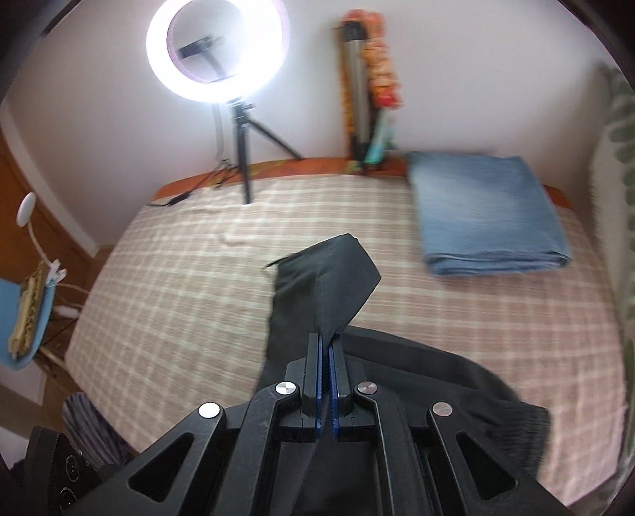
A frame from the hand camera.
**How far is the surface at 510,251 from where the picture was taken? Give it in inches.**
About 9.8 in

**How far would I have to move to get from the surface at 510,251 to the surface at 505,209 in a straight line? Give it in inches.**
About 3.5 in

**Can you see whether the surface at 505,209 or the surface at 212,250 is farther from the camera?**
The surface at 212,250

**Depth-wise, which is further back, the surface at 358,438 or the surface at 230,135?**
The surface at 230,135

